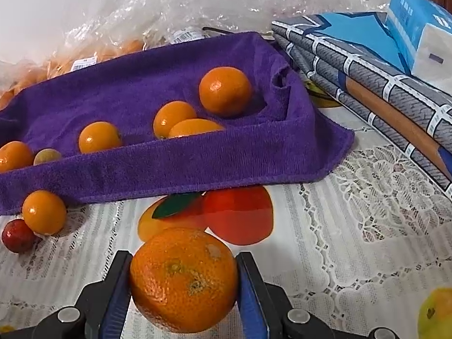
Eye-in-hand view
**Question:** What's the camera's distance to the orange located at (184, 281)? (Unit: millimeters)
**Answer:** 96 millimeters

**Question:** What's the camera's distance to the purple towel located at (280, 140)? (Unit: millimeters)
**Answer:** 168 millimeters

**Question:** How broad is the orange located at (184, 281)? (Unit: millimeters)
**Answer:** 39 millimeters

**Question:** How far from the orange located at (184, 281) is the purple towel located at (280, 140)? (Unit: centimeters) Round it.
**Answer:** 11 centimeters

